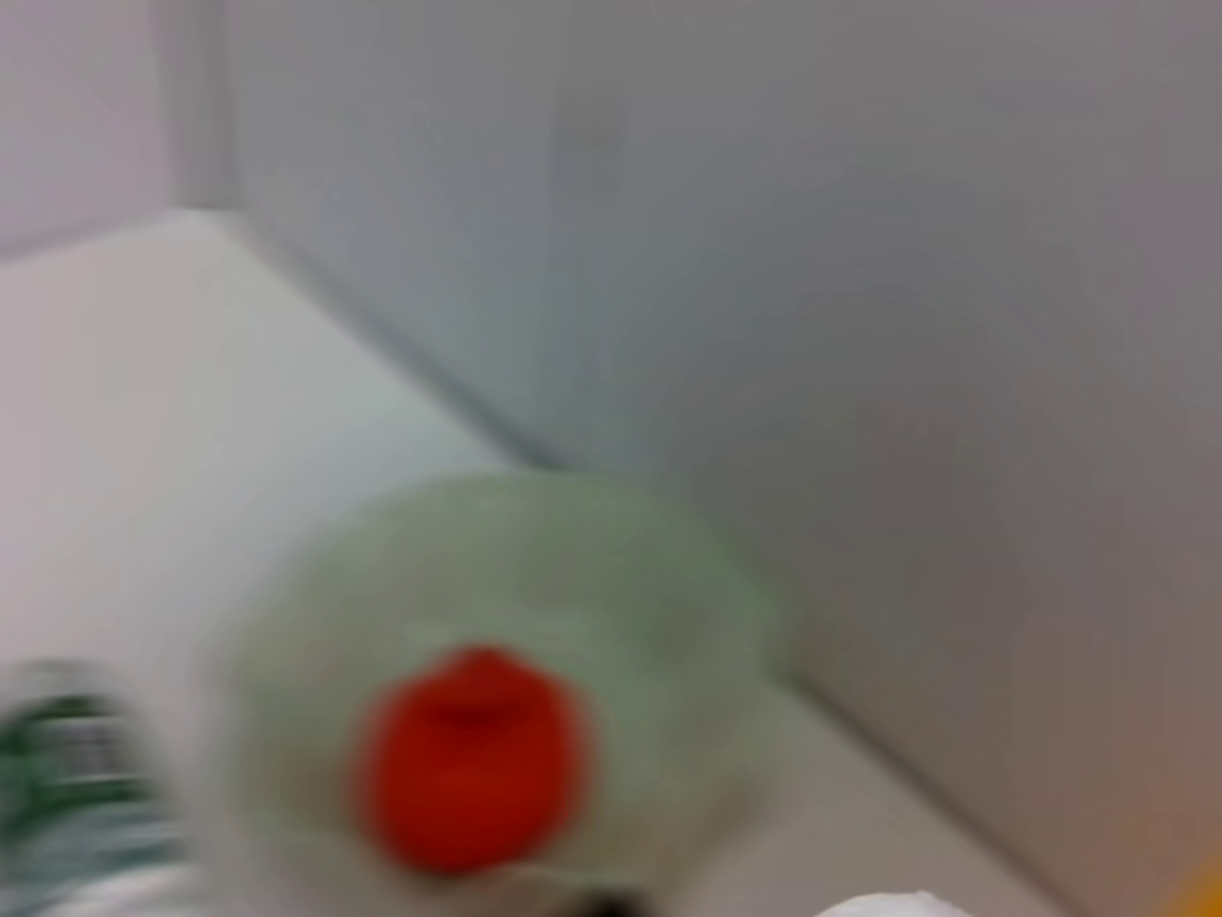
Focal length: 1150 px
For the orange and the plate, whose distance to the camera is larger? plate
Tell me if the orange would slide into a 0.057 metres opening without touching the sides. No
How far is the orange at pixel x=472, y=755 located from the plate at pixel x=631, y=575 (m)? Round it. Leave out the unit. 0.11
